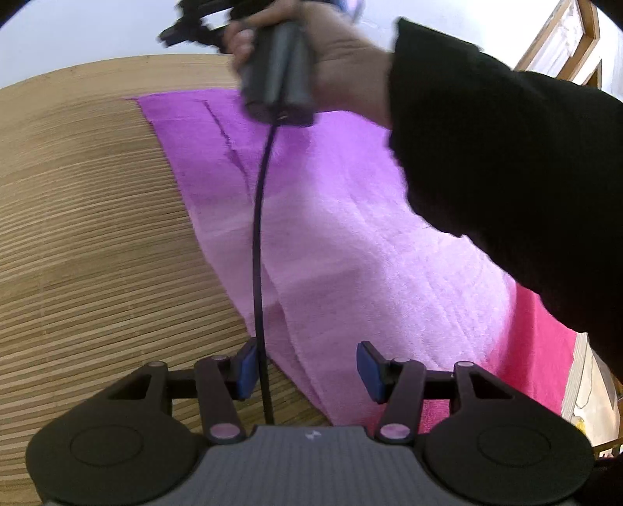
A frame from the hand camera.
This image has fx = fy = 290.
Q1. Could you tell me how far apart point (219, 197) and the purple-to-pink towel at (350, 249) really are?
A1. Approx. 4.4 inches

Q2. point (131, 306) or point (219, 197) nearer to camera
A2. Point (131, 306)

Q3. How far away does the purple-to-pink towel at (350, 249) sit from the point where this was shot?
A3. Approx. 9.0 inches

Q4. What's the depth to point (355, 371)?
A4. Approx. 6.8 inches

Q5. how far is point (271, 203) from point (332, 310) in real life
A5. Approx. 3.9 inches

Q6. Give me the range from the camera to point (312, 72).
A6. Approx. 6.5 inches

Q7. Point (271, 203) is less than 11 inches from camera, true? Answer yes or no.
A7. Yes

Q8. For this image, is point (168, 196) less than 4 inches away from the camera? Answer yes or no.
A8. No

